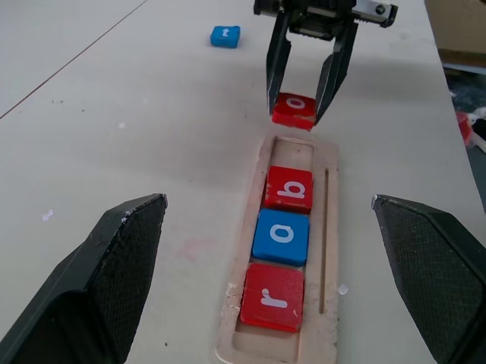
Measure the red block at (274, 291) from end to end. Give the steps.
Real size: about 3.1 cm
Opposite edges: (269, 327), (278, 267)
Size in pixels = sqrt((278 - 269)^2 + (327 - 267)^2) = 61 px
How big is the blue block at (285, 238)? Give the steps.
Real size: about 3.1 cm
Opposite edges: (255, 233), (308, 242)
Size in pixels = sqrt((308 - 255)^2 + (242 - 233)^2) = 54 px
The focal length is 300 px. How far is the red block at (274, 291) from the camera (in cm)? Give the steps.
Distance = focal length * real size / size in pixels = 300 * 3.1 / 61 = 15.2 cm
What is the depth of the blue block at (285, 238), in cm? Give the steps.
Distance = focal length * real size / size in pixels = 300 * 3.1 / 54 = 17.2 cm
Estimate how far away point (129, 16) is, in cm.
37.7
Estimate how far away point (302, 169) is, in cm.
22.4
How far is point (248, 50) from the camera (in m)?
0.34
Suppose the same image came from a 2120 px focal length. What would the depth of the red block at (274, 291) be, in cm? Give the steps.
Distance = focal length * real size / size in pixels = 2120 * 3.1 / 61 = 107.7 cm
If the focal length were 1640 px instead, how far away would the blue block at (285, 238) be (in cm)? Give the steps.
Distance = focal length * real size / size in pixels = 1640 * 3.1 / 54 = 94.1 cm
